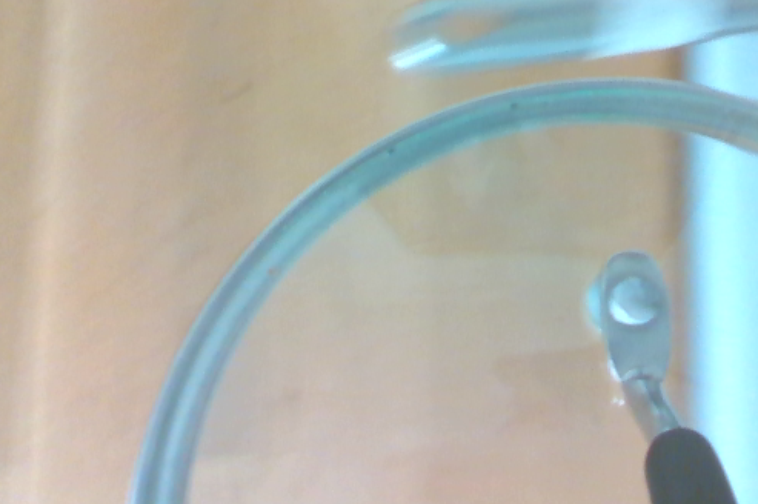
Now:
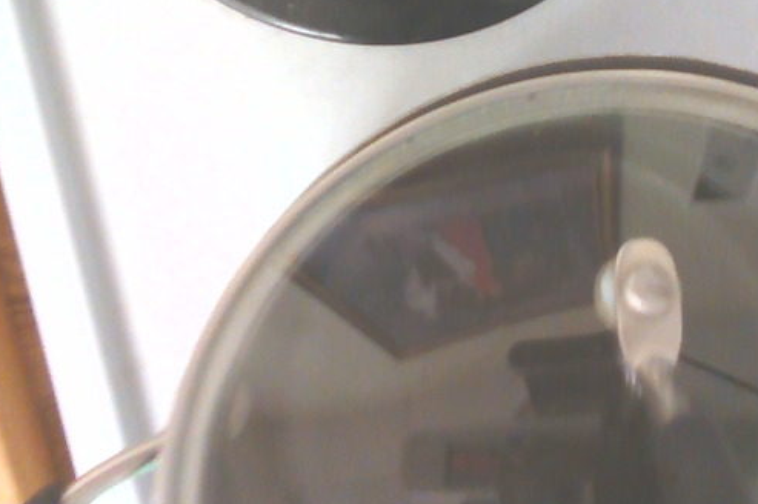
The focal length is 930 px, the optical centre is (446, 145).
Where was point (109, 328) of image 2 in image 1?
out of view
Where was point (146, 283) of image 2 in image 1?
out of view
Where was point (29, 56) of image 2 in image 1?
[736, 169]
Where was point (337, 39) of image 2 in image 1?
out of view
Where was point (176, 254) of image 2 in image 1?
out of view
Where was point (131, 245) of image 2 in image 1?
out of view
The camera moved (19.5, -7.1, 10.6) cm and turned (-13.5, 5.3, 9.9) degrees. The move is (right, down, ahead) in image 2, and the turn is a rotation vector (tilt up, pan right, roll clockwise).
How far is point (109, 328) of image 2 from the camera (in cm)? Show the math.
In image 1: out of view, so can't triangulate
Estimated depth ≈ 27.7 cm
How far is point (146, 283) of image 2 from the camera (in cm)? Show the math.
In image 1: out of view, so can't triangulate
Estimated depth ≈ 27.8 cm
